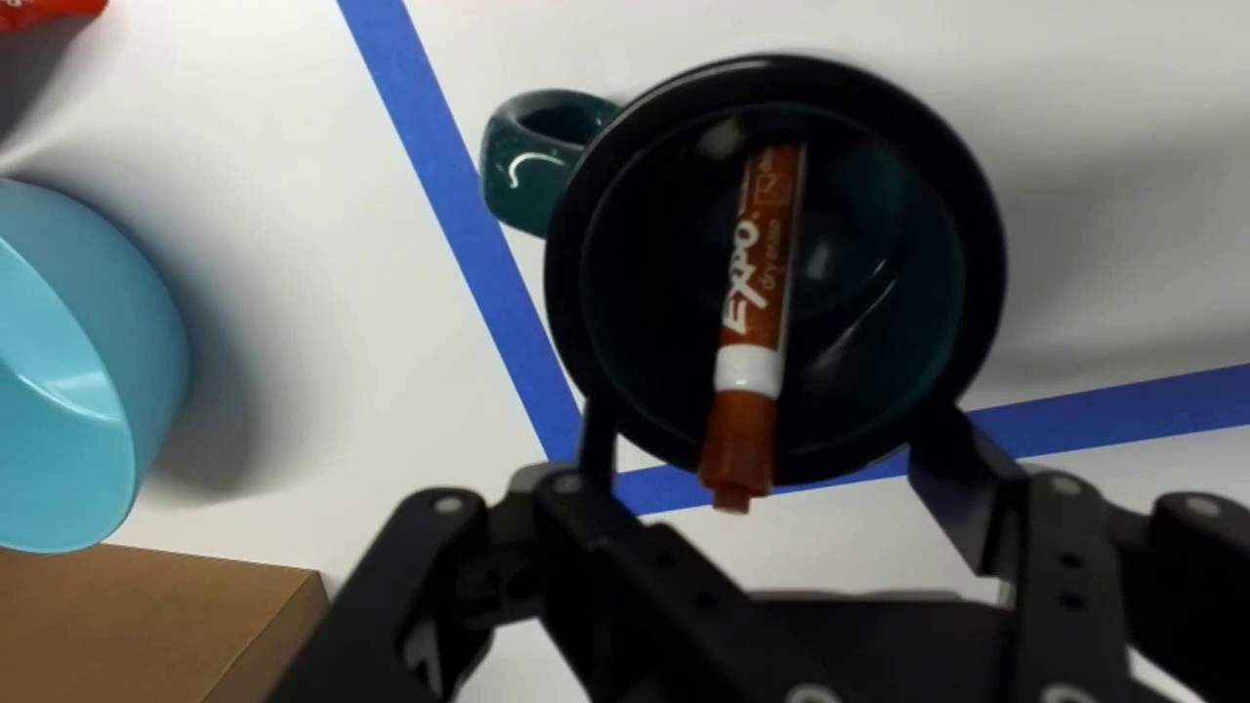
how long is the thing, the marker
0.097m
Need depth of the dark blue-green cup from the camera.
0.148m
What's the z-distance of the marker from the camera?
0.181m
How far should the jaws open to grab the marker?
0.017m
